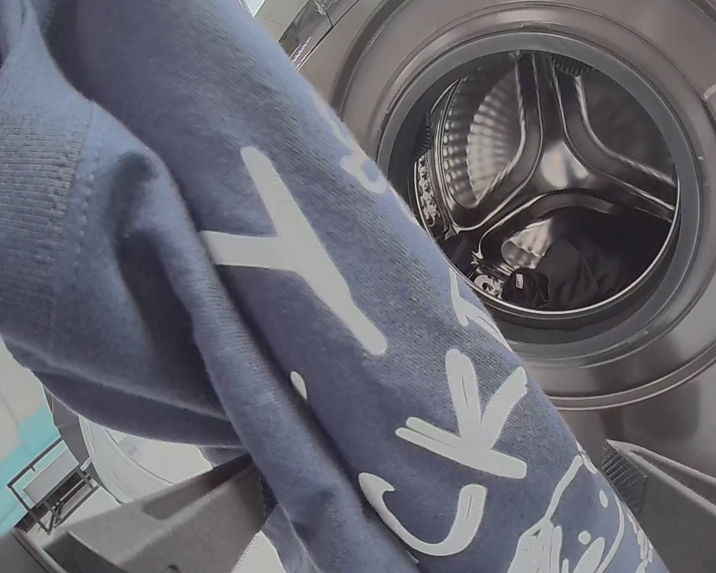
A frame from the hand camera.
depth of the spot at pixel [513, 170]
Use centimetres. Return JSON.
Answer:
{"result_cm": 48.3}
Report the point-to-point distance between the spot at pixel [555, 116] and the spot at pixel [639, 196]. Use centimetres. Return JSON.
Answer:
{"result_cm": 18.7}
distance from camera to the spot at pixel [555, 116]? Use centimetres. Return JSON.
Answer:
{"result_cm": 39.3}
